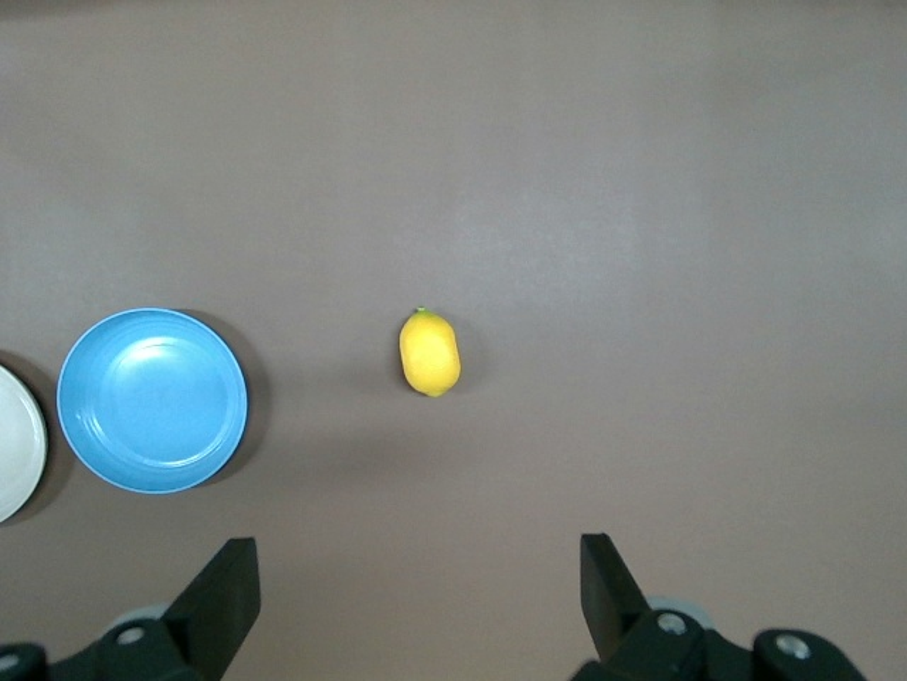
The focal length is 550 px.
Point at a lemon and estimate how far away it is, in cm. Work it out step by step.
Pixel: (430, 355)
Endpoints: (420, 308), (437, 395)
Size in the image = sqrt((437 - 420)^2 + (395 - 308)^2) = 89 px
Physical size ≈ 9.2 cm
Distance from the camera = focal length * physical size / size in the image = 550 * 9.2 / 89 = 56.9 cm
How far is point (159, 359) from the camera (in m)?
0.587
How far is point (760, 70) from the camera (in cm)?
58.7
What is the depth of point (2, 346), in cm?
59.0
